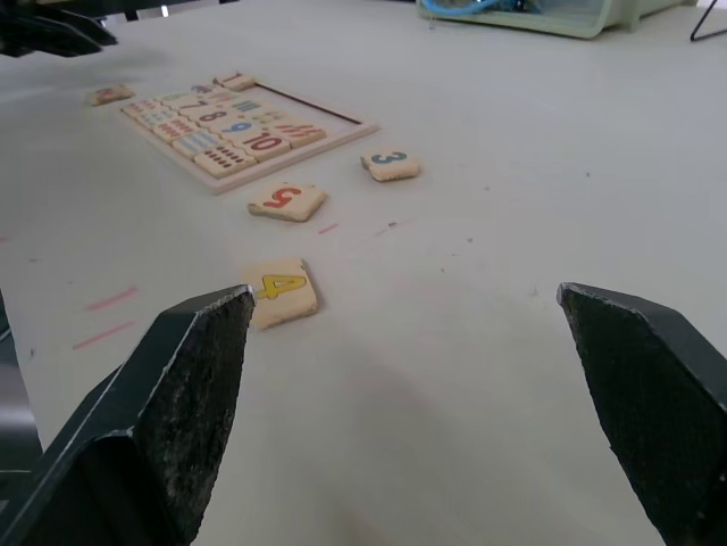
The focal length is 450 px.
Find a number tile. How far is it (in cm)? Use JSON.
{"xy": [387, 164], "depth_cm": 25.4}
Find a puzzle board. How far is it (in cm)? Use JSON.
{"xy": [266, 127], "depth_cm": 31.1}
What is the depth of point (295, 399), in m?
0.140
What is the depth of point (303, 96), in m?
0.368
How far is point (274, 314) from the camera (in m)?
0.166
